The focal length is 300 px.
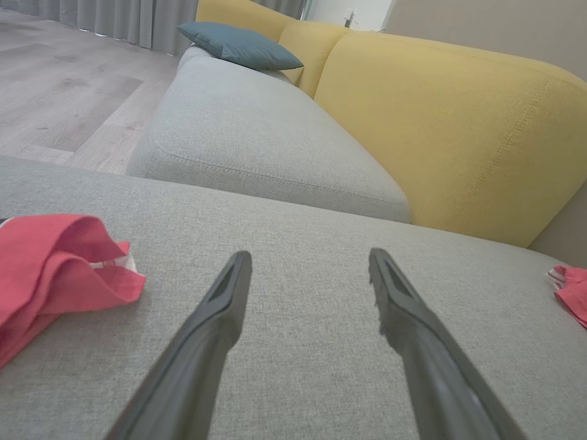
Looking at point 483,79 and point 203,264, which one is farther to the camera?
point 483,79

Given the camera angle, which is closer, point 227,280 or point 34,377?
point 227,280

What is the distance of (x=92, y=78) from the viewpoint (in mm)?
1728

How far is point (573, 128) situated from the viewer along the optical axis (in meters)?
0.525

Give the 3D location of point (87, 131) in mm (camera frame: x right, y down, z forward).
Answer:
(-790, -339, 1179)

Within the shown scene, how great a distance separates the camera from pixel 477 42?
1007 millimetres

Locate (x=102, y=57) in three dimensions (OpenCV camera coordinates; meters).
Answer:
(-1.377, -1.177, 2.218)

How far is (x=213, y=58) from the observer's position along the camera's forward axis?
4.253 feet

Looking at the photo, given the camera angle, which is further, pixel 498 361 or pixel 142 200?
pixel 142 200

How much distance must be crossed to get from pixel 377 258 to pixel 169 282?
0.508ft

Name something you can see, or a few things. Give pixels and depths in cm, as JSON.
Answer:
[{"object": "blue cushion", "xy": [241, 46], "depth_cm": 142.5}, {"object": "yellow backrest", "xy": [455, 135], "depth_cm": 62.5}]

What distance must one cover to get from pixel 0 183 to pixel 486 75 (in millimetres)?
777

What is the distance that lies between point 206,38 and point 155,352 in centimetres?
160.1

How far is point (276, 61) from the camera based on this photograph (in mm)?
1539

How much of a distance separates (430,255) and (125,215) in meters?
0.324

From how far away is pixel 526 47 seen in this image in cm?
83.2

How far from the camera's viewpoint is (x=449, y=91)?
2.200 ft

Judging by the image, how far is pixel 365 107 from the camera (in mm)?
1001
